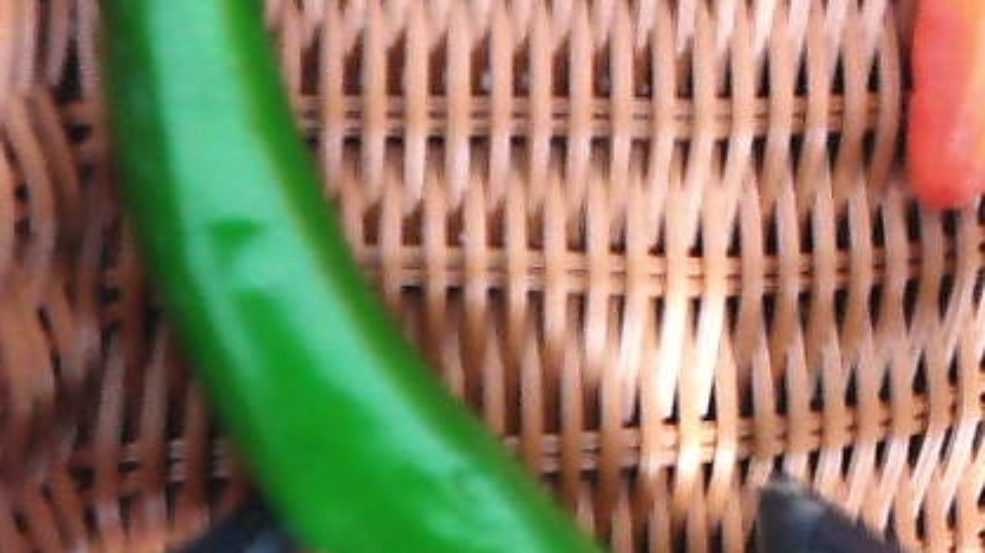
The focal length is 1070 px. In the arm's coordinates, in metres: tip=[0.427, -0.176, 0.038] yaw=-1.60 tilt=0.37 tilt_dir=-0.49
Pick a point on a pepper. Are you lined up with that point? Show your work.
Pepper: at (324, 412)
Where the gripper would land: (531, 511)
Gap right in the picture ≈ -0.024 m
Gap up in the picture ≈ 0.016 m
Picture right, in the arm's axes = (cos(yaw), sin(yaw)) = (cos(-1.60), sin(-1.60)) = (-0.029, -1.000)
Picture up, in the arm's axes = (-sin(yaw), cos(yaw)) = (1.000, -0.029)
Move = gap right × picture right + gap up × picture up = -0.024 × (-0.029, -1.000) + 0.016 × (1.000, -0.029) = (0.017, 0.024) m
Goal = tip + move = (0.427, -0.176) + (0.017, 0.024) = (0.444, -0.152) m
Distance to move = √(0.017² + 0.024²) = 0.029 m
Lined up (within 0.02 m)? 0.029 ≥ 0.02, so no
